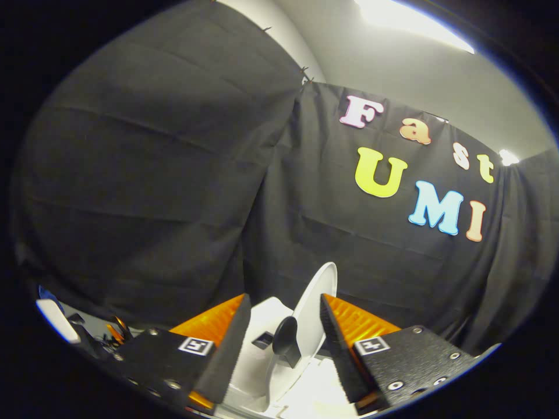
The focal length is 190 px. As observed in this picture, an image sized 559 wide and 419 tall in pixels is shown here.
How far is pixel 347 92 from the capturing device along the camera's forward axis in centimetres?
113.2

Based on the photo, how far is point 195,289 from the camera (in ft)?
2.475

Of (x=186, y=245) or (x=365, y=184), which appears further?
(x=365, y=184)

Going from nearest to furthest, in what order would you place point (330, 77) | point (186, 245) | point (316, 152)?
point (186, 245), point (316, 152), point (330, 77)

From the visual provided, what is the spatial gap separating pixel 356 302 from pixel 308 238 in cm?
48.0

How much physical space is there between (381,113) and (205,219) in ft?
4.428

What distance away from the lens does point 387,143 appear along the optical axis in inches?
39.30

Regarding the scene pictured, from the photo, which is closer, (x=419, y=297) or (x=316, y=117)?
(x=419, y=297)

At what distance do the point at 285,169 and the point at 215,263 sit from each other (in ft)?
2.250

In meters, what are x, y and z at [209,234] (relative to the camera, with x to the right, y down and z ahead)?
(-0.318, 0.125, 0.815)

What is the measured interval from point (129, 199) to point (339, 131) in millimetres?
1178

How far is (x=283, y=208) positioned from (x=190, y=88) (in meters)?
0.837

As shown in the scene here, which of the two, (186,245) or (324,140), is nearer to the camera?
(186,245)

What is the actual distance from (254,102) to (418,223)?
117.9 centimetres

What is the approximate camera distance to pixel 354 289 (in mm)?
854

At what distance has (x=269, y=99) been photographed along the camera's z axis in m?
0.954

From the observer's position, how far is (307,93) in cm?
115.7

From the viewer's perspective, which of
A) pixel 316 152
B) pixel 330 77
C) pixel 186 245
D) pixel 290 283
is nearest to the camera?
pixel 186 245

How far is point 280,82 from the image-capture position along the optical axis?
0.987 meters

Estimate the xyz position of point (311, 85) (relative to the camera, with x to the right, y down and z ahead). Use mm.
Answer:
(237, -1134, 1185)

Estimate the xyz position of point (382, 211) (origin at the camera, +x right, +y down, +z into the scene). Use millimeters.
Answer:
(551, 8, 915)

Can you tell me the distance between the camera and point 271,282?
962 millimetres

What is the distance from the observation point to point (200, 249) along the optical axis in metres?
0.780
